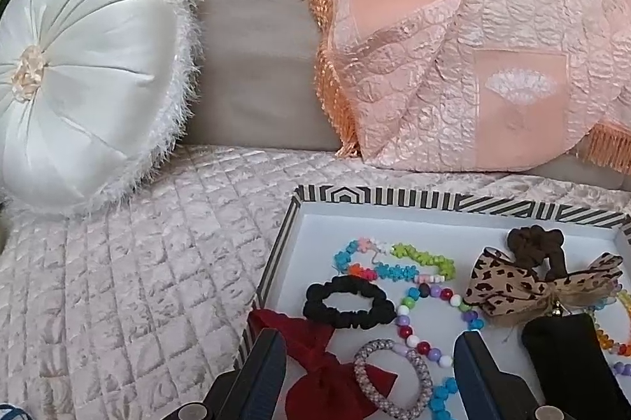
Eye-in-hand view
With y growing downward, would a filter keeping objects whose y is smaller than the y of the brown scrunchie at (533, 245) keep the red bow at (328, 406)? No
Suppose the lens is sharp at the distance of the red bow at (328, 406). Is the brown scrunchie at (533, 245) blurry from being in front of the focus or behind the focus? Behind the focus
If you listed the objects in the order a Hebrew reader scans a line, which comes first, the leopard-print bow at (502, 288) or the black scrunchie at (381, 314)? The leopard-print bow
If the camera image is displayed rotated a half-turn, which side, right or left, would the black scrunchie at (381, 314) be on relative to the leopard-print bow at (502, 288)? Right
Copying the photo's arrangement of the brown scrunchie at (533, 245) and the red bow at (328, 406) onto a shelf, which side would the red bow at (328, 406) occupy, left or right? Left
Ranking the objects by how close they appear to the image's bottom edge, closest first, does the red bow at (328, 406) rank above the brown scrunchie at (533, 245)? Yes
